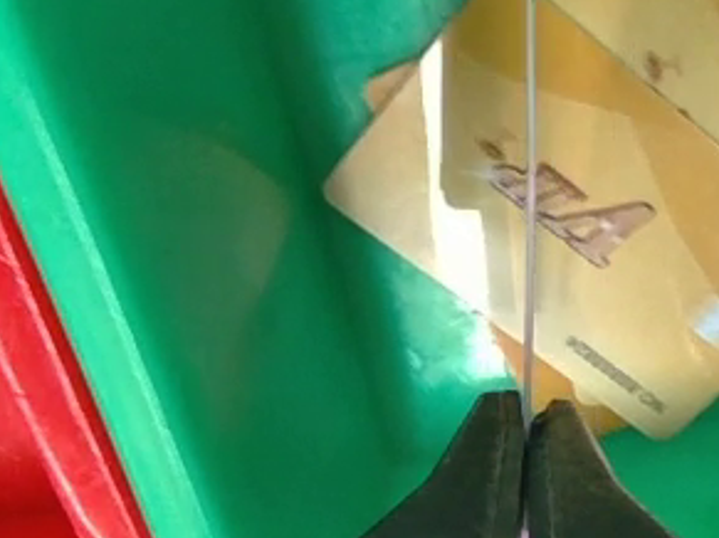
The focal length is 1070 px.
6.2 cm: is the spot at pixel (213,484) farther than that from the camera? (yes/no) yes
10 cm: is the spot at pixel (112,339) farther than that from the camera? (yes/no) yes
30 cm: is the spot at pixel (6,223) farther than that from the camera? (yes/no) no
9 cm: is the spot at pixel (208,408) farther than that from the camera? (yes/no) yes
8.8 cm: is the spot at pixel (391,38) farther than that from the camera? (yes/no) yes
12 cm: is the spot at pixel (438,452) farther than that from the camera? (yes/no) yes
